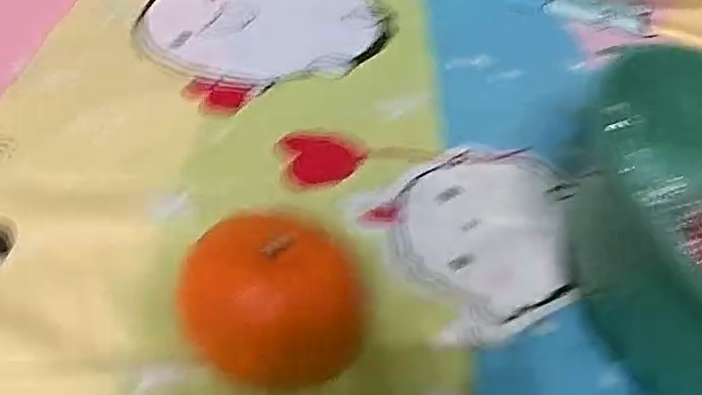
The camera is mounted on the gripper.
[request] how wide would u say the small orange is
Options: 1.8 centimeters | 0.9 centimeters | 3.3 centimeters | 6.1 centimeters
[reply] 6.1 centimeters
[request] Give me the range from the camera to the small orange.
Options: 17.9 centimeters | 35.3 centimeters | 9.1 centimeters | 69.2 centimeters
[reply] 17.9 centimeters
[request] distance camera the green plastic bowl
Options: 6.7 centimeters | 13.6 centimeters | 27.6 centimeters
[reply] 27.6 centimeters
